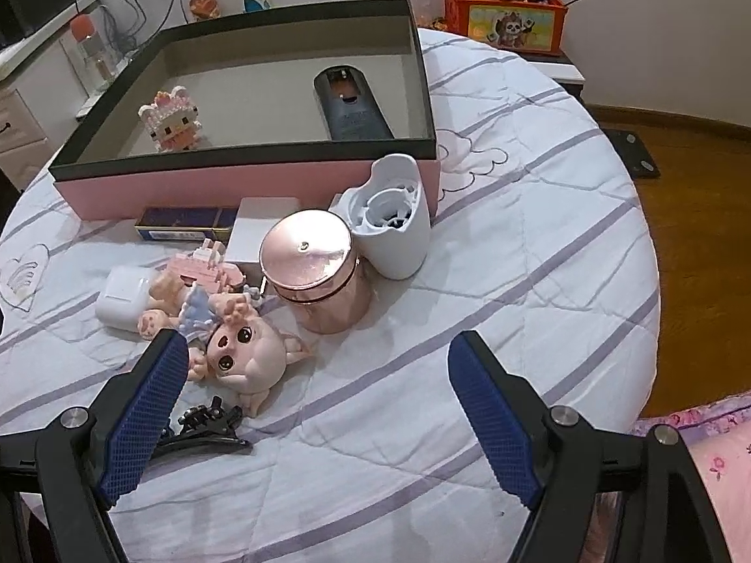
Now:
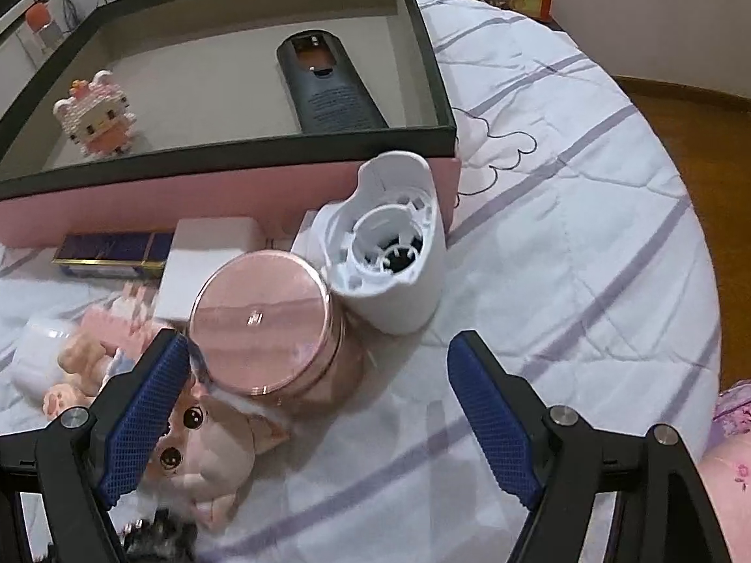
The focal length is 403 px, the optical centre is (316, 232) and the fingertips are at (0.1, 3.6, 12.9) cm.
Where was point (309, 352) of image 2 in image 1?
[337, 266]
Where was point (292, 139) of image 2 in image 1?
[324, 144]
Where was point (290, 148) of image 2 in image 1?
[322, 150]
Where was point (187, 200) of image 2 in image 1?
[246, 184]
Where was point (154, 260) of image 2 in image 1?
[221, 226]
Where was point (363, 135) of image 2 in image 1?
[375, 143]
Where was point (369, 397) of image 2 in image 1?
[373, 319]
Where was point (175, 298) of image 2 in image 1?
[240, 250]
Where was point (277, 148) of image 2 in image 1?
[313, 149]
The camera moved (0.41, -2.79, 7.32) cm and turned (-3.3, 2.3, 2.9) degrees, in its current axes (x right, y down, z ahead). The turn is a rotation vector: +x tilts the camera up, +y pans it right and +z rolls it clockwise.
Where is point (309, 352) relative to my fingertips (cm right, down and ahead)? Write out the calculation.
Same point in image 1: (337, 266)
Lens distortion: small
Without the rotation = (337, 266) rotated by (3.3, -2.3, -2.9) degrees = (322, 242)
Shift in y = 242 - 352 = -110 px
Pixels from centre = 242 - 232 = 10 px
Depth = (focal length * move down - pixels from centre * move ahead) / shift = (403 * (-2.79) - 10 * 7.32) / (-110) = (-1124.37 - 73.2) / (-110) = -1197.57 / (-110) = 10.9 cm
Right of the camera = (x - centre x) * depth / focal length = (309 - 316) * 10.9 / 403 = -0.2 cm
Down from the camera = (y - centre y) * depth / focal length = (352 - 232) * 10.9 / 403 = 3.2 cm
Offset = (right, down, depth) - fingertips = (-0.2, 3.2, 10.9) - (0.1, 3.6, 12.9) = (-0.3, -0.4, -2.0) cm
If I closed now, would that point be between the fingertips? yes
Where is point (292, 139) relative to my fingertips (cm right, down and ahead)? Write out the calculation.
Same point in image 1: (324, 144)
Lens distortion: small
Without the rotation = (324, 144) rotated by (3.3, -2.3, -2.9) degrees = (303, 119)
Shift in y = 119 - 139 = -20 px
Pixels from centre = 119 - 232 = -113 px
Depth = (focal length * move down - pixels from centre * move ahead) / shift = (403 * (-2.79) - (-113) * 7.32) / (-20) = (-1124.37 - (-827.16)) / (-20) = -297.21 / (-20) = 14.9 cm
Right of the camera = (x - centre x) * depth / focal length = (292 - 316) * 14.9 / 403 = -0.9 cm
Down from the camera = (y - centre y) * depth / focal length = (139 - 232) * 14.9 / 403 = -3.4 cm
Offset = (right, down, depth) - fingertips = (-0.9, -3.4, 14.9) - (0.1, 3.6, 12.9) = (-1.0, -7.0, 2.0) cm
If I closed now, would that point be between the fingertips? no
